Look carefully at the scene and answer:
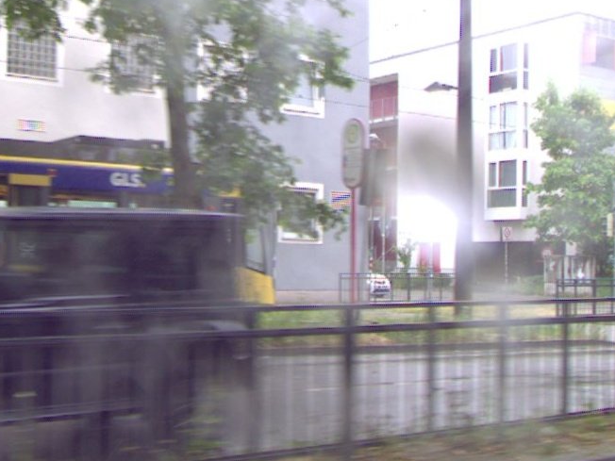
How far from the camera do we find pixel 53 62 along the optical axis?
23.9 metres

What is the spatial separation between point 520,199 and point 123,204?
1338 inches

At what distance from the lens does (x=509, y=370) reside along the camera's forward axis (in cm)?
677

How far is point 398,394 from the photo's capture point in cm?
621

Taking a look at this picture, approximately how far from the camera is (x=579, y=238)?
41521 millimetres

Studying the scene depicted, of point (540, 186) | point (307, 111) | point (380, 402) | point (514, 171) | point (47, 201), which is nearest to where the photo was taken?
point (380, 402)

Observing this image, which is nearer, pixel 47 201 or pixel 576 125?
pixel 47 201

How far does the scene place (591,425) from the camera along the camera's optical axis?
280 inches

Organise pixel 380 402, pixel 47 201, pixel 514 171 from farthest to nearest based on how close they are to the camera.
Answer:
pixel 514 171 > pixel 47 201 > pixel 380 402

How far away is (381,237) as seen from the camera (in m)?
57.3

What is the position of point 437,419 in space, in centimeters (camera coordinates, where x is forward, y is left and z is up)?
(639, -84, -122)

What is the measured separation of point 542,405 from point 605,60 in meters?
43.5

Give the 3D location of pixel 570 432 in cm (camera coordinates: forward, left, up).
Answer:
(690, -182, -137)

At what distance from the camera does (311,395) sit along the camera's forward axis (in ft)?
18.9

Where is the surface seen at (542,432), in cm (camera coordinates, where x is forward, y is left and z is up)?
(680, -161, -136)

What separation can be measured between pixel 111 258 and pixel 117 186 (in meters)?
9.17

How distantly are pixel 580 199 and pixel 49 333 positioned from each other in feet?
124

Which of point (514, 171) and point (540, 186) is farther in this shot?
point (514, 171)

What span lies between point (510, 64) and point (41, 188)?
35819mm

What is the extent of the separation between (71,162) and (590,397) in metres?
10.5

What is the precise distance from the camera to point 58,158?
50.9 ft

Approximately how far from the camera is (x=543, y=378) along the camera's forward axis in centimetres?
711

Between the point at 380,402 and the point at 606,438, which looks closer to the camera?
the point at 380,402
